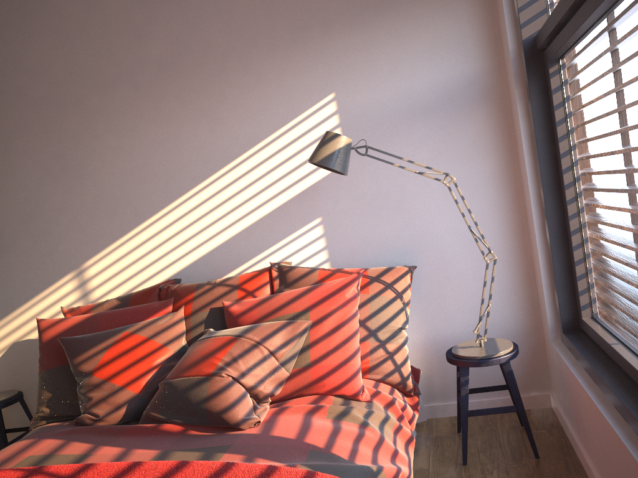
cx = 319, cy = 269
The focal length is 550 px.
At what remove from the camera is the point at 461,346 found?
2667 millimetres

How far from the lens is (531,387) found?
2.98 metres

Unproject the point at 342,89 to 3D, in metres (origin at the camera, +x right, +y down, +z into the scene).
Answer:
(0.12, -0.96, 2.95)

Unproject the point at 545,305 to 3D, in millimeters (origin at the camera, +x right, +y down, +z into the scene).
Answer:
(1119, 178, 2725)

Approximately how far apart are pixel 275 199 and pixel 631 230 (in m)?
1.83

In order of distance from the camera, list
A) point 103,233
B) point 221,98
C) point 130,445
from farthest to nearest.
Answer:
1. point 103,233
2. point 221,98
3. point 130,445

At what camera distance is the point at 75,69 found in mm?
3245

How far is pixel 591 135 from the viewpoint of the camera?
2116mm

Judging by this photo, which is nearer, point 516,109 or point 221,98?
point 516,109

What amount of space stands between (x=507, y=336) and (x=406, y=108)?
1.33m

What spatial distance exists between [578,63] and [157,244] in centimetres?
238

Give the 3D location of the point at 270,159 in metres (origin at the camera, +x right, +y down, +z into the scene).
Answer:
(-0.27, -0.61, 3.09)

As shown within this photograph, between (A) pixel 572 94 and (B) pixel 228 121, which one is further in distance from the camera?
(B) pixel 228 121

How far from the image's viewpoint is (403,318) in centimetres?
275

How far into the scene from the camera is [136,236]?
10.9 feet

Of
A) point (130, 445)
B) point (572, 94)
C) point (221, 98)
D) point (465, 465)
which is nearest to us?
point (130, 445)

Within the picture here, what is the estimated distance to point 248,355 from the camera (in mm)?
2268

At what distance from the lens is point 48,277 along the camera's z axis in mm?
3496

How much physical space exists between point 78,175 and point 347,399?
218 centimetres

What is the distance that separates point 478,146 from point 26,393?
3.23 meters

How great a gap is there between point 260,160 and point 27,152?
4.91 ft

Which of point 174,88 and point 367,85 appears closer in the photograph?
point 367,85

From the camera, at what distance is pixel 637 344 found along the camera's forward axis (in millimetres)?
1973
